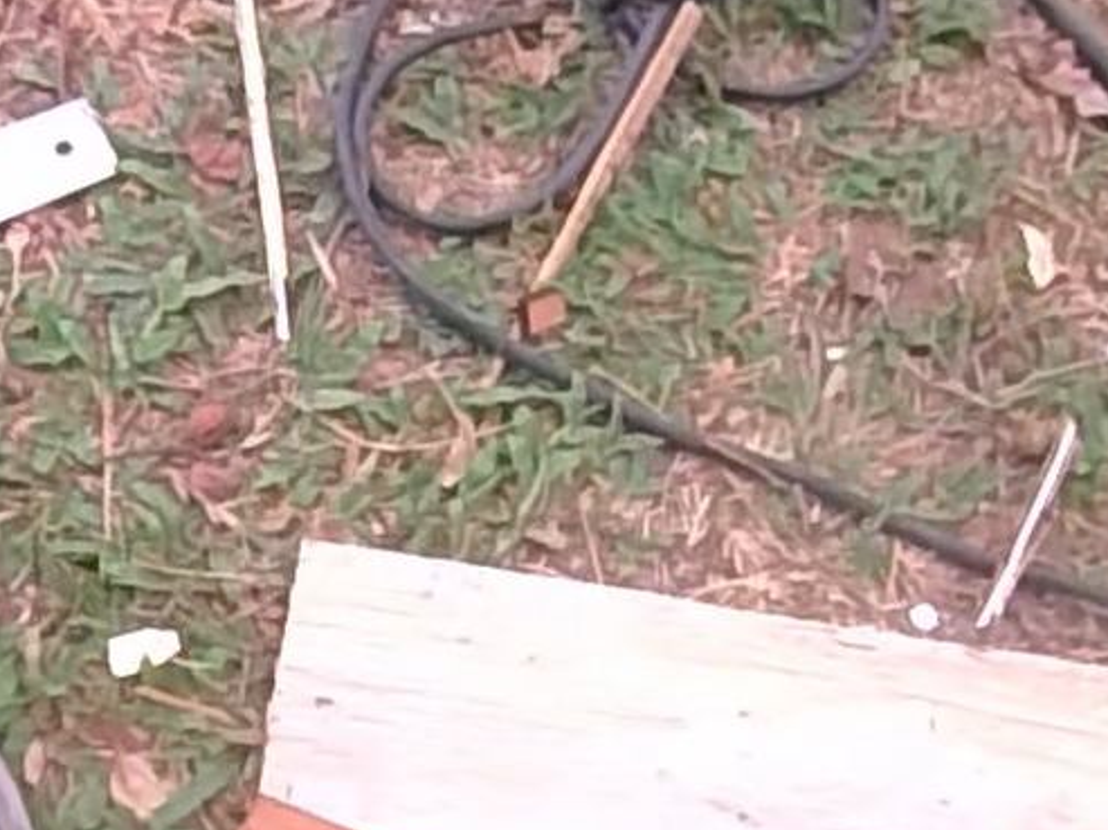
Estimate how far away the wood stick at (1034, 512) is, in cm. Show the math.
Edge pixels: (1077, 426), (983, 632)
True size: about 7.9 cm
Size in pixels = sqrt((1077 - 983)^2 + (632 - 426)^2) = 226 px
Focal length: about 1520 px
Distance from the camera = focal length * true size / size in pixels = 1520 * 7.9 / 226 = 53.1 cm
